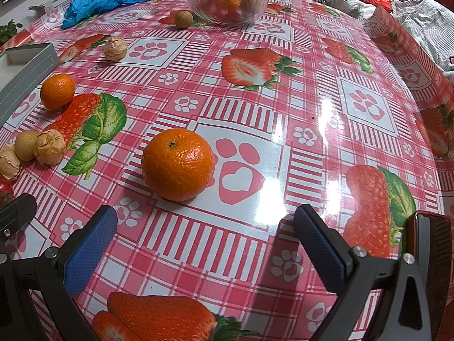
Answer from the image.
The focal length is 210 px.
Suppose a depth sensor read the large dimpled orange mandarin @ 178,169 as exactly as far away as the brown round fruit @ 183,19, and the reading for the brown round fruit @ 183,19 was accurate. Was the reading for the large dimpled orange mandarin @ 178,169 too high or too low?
Too high.
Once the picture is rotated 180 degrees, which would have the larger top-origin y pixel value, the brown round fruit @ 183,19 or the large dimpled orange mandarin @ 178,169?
The brown round fruit.
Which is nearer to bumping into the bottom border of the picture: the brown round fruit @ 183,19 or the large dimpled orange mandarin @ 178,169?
The large dimpled orange mandarin.
